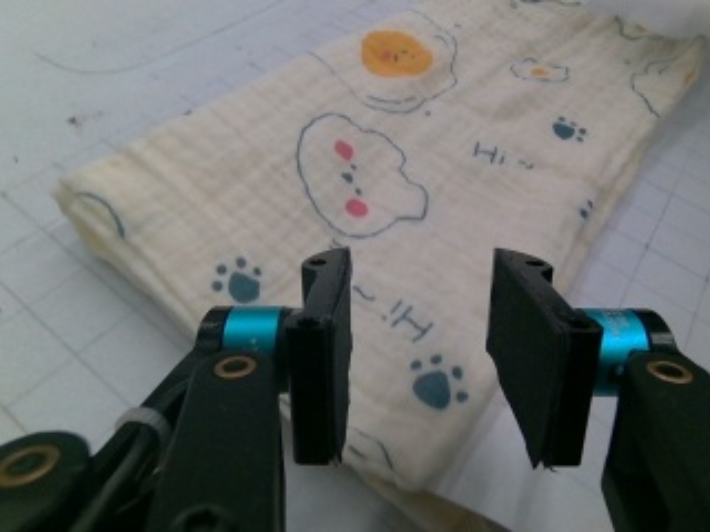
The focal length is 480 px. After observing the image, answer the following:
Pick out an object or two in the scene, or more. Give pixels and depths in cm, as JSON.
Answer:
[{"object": "cloth", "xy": [393, 167], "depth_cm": 19.2}]

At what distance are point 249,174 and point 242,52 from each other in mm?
104

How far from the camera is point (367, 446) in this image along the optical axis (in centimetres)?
12.4

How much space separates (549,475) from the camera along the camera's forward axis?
0.124 meters

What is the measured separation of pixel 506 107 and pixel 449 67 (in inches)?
1.35

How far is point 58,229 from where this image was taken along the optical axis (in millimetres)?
159

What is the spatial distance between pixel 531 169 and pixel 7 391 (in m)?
0.195

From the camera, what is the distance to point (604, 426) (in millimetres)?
130

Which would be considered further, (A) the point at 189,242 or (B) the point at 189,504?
(A) the point at 189,242

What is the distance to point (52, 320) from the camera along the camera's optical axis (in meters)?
0.139

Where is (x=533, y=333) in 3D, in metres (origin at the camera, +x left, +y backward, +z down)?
(-0.030, -0.080, 0.011)

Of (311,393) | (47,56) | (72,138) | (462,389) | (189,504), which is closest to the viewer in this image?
(189,504)

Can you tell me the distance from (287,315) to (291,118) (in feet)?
0.411

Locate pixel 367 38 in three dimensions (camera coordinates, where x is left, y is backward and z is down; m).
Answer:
(-0.006, -0.226, -0.108)

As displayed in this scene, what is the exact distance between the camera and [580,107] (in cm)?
22.7

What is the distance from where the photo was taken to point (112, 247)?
5.46 inches

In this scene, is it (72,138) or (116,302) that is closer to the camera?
(116,302)

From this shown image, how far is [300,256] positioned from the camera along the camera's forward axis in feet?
0.523
